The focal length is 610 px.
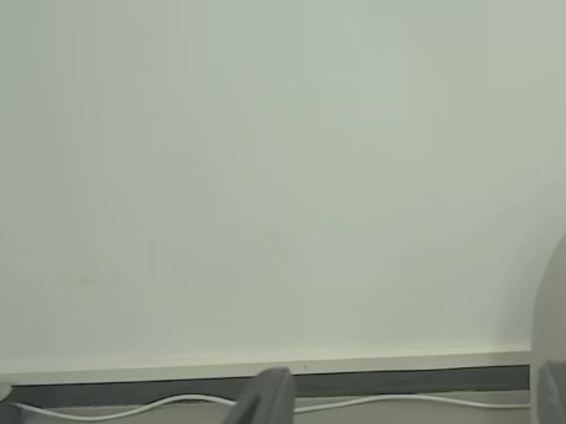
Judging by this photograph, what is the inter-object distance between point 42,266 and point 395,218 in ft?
1.554

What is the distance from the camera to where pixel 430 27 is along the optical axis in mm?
611

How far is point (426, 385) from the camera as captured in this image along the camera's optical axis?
0.801 meters

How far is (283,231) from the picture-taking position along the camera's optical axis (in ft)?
2.488

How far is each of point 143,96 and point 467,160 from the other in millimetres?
356

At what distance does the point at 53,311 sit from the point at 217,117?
0.396 meters

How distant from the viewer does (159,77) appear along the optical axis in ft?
2.323

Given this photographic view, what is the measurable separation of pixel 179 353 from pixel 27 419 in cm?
28.2

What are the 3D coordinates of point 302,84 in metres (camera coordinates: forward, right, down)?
(0.670, 0.023, -0.130)

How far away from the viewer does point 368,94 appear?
0.656m

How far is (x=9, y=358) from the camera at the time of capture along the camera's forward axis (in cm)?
97.1

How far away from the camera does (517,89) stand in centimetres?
61.2

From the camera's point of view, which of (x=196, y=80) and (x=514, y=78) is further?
(x=196, y=80)

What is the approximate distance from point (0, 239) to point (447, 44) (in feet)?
2.008

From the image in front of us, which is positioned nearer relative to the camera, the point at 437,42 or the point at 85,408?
the point at 437,42

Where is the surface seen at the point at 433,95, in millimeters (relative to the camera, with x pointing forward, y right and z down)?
(639, 155, -121)

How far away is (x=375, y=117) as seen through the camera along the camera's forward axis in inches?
26.16

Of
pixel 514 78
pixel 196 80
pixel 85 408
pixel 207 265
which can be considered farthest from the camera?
pixel 85 408

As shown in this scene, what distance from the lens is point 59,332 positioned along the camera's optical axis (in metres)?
0.923

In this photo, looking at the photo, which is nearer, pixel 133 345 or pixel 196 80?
pixel 196 80

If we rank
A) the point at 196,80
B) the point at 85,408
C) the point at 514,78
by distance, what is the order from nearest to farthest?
the point at 514,78, the point at 196,80, the point at 85,408

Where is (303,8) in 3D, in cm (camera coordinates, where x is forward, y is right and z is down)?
(63.6, 2.4, -19.4)
